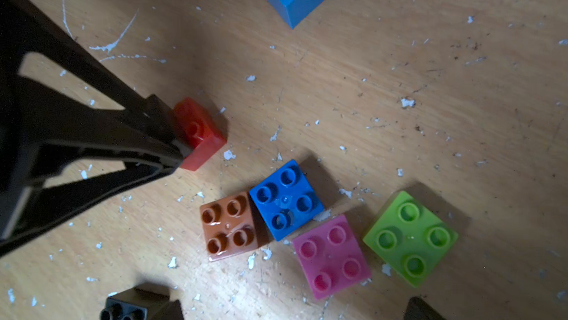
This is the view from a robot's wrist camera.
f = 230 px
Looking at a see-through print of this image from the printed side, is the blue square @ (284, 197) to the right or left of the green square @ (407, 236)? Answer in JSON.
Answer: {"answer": "left"}
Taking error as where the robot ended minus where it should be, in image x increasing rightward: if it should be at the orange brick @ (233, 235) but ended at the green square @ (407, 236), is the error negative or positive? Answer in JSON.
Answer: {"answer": "positive"}
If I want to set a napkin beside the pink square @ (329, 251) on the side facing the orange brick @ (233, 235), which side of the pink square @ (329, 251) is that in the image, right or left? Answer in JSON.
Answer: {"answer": "left"}
